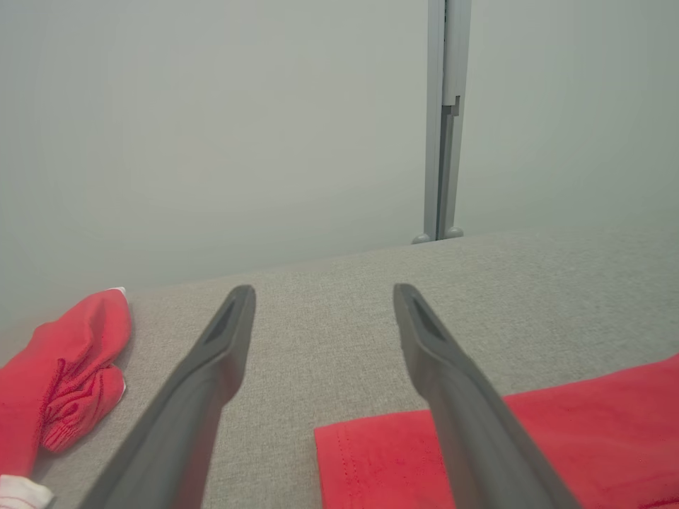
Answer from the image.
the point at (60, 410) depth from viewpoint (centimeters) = 20.5
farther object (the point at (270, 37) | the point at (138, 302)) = point at (270, 37)
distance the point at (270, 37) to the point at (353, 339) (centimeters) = 50.5
